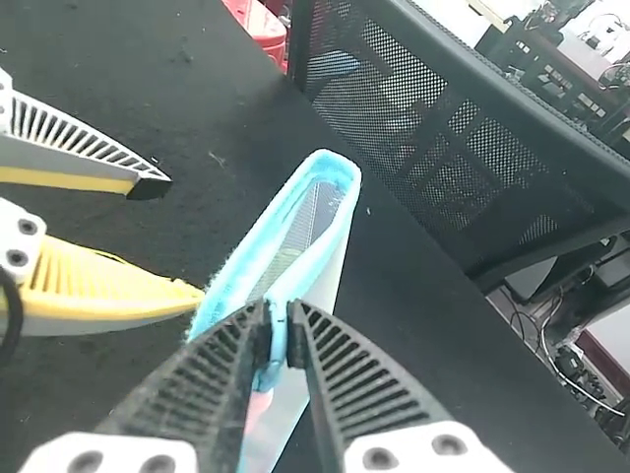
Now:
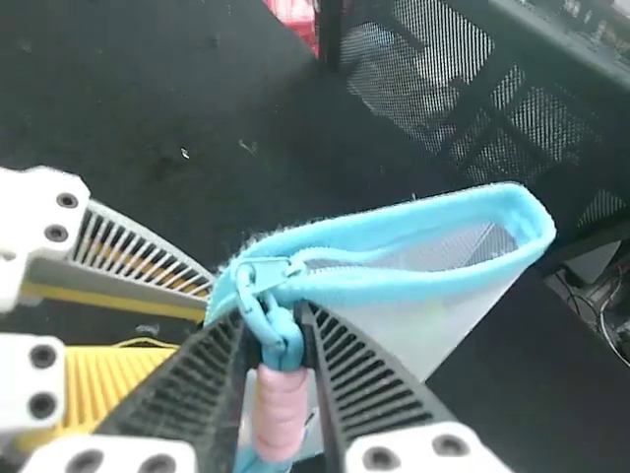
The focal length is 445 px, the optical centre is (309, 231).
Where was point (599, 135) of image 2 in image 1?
[544, 162]
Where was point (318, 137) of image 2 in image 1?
[286, 152]
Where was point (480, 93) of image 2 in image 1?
[439, 118]
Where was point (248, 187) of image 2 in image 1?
[216, 198]
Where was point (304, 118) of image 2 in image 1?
[273, 134]
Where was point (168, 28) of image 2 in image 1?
[142, 39]
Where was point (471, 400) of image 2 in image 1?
hidden
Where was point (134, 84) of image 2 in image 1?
[105, 93]
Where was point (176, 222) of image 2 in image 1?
[143, 230]
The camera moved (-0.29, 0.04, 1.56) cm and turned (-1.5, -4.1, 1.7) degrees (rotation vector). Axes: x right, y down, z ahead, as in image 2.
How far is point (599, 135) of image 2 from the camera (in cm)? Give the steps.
Same point in image 1: (544, 162)
Lens distortion: small
Corrected for the turn = (544, 162) rotated by (1.5, 4.1, -1.7) degrees = (585, 139)
Parallax in x = 585 - 599 = -14 px
Pixels from centre = 585 - 309 = 276 px
Depth = (focal length · move right - pixels from centre · move ahead) / parallax = (445 · (-0.29) - 276 · 1.56) / (-14) = (-129.05 - 430.56) / (-14) = -559.61 / (-14) = 40.0 cm
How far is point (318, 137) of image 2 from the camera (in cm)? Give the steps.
Same point in image 1: (286, 152)
Lens distortion: small
Corrected for the turn = (286, 152) rotated by (1.5, 4.1, -1.7) degrees = (315, 140)
Parallax in x = 315 - 318 = -3 px, too small to triangulate
Depth ≈ 47.0 cm
